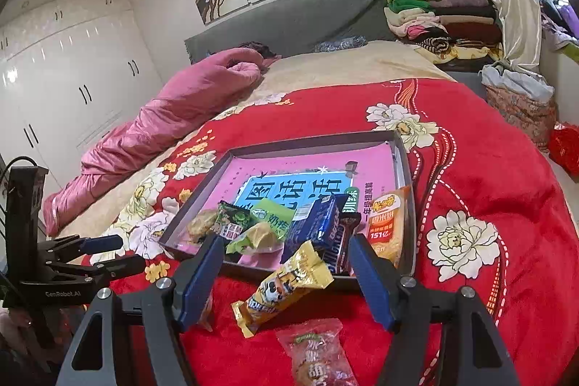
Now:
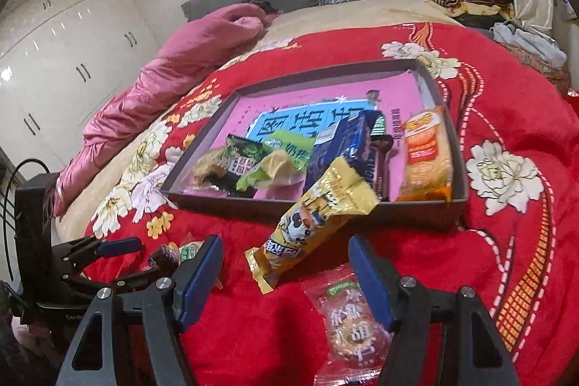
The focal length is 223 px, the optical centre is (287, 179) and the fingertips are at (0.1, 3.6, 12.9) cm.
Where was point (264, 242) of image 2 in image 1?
[247, 298]
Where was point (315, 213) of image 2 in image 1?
[285, 284]
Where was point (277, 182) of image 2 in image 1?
[260, 250]
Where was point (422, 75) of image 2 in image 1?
[398, 147]
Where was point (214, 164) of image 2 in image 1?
[207, 226]
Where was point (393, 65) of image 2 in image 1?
[373, 137]
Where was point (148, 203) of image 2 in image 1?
[146, 250]
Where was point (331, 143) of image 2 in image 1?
[305, 222]
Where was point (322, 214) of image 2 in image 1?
[291, 285]
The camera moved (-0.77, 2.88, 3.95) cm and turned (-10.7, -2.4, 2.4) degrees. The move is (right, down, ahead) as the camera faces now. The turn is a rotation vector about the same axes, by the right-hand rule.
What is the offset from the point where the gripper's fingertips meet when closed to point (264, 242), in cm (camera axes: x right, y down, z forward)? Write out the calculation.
In image 1: (247, 298)
Lens distortion: too large to triangulate
Estimated depth ≈ 17.6 cm
Right of the camera = (x - centre x) × depth / focal length = (264 - 287) × 17.6 / 223 = -1.8 cm
Down from the camera = (y - centre y) × depth / focal length = (242 - 179) × 17.6 / 223 = 5.0 cm
From the fingertips = (right, down, depth) - fingertips = (-1.8, 5.0, 17.6) - (0.1, 3.6, 12.9) = (-1.9, 1.4, 4.7) cm
Is that point where the fingertips would close? no
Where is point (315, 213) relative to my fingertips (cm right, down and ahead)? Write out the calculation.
In image 1: (285, 284)
Lens distortion: too large to triangulate
Estimated depth ≈ 12.4 cm
Right of the camera = (x - centre x) × depth / focal length = (315 - 287) × 12.4 / 223 = 1.6 cm
Down from the camera = (y - centre y) × depth / focal length = (213 - 179) × 12.4 / 223 = 1.9 cm
From the fingertips = (right, down, depth) - fingertips = (1.6, 1.9, 12.4) - (0.1, 3.6, 12.9) = (1.5, -1.7, -0.5) cm
Is that point where the fingertips would close? no
